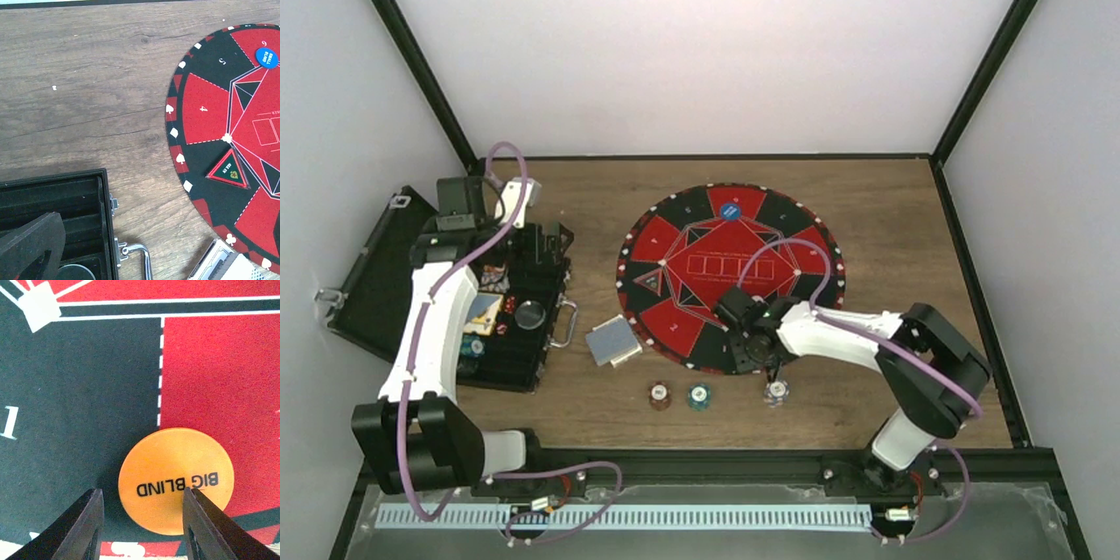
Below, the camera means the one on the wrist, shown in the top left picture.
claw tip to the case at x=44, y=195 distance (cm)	24
